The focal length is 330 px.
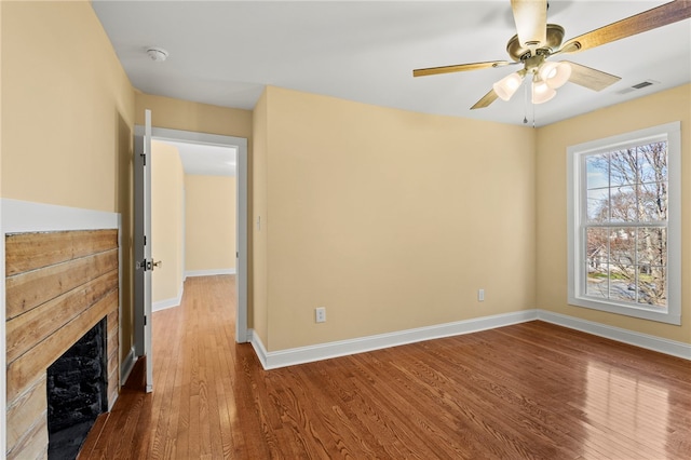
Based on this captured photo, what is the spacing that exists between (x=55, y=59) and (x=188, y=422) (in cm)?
209

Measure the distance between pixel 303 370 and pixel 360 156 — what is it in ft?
6.73

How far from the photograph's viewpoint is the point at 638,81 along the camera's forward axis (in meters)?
2.93

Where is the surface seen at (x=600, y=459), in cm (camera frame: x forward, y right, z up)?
(173, 134, -120)

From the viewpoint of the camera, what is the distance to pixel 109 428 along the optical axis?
79.5 inches

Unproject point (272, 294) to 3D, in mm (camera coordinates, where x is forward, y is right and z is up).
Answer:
(2910, -642, -566)

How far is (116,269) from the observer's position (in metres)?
2.48

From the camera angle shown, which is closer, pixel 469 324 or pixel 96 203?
pixel 96 203

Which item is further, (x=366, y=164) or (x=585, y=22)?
(x=366, y=164)

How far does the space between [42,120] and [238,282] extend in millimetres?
2308

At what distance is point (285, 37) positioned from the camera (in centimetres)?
218

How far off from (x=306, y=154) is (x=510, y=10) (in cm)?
182

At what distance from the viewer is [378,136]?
3.38 meters

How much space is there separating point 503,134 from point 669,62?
1.62m

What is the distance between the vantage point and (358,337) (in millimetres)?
3248

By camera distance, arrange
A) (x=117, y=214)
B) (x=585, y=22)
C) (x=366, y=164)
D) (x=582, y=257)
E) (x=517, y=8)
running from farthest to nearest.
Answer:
(x=582, y=257) → (x=366, y=164) → (x=117, y=214) → (x=585, y=22) → (x=517, y=8)

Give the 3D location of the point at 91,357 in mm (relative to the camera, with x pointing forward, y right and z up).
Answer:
(2109, -1622, -816)

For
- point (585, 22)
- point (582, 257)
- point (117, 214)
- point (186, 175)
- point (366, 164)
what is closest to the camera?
point (585, 22)

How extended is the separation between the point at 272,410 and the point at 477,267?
2.79 m

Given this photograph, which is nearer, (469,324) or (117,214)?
(117,214)

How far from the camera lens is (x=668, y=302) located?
10.4 ft

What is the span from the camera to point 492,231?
4.04 m

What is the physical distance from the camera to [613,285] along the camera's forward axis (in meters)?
3.66
